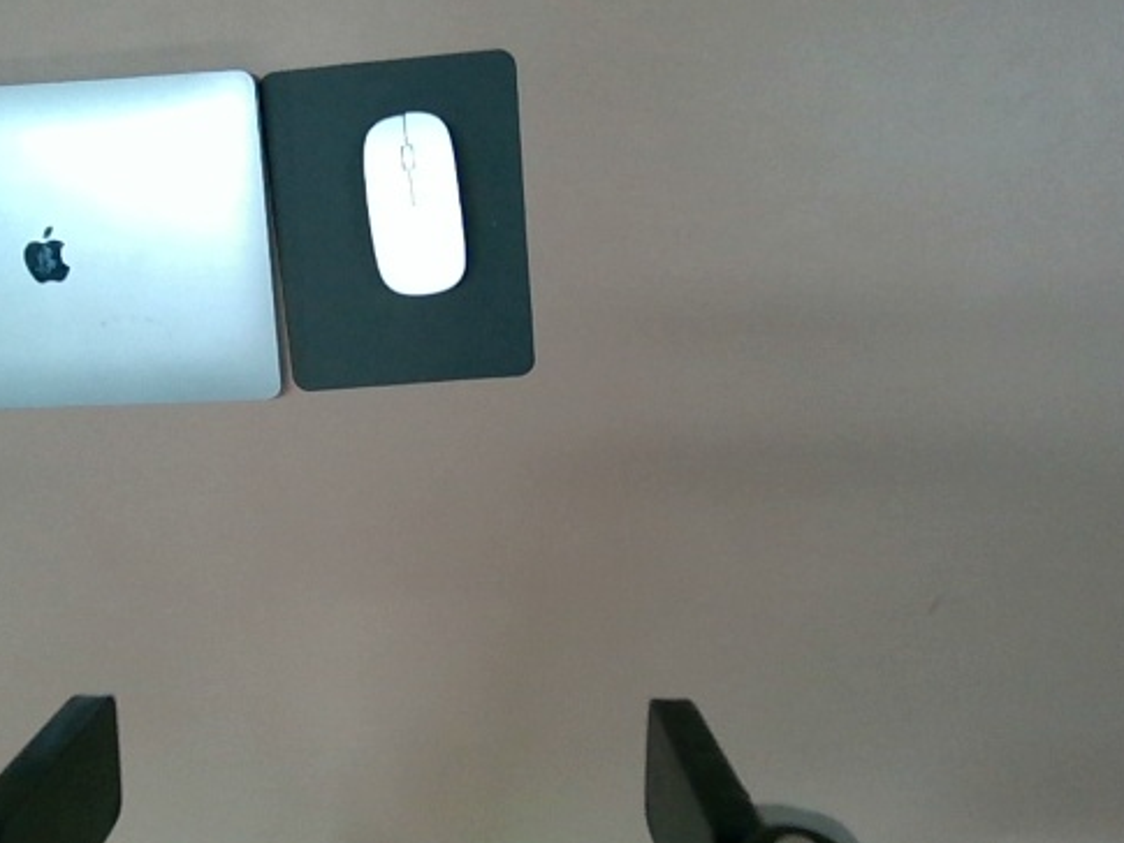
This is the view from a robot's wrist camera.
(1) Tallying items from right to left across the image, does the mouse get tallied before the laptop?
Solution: Yes.
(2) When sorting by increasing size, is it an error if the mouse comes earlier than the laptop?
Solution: No.
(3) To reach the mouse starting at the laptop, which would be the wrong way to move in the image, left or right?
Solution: Left.
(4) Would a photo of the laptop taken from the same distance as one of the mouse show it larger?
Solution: Yes.
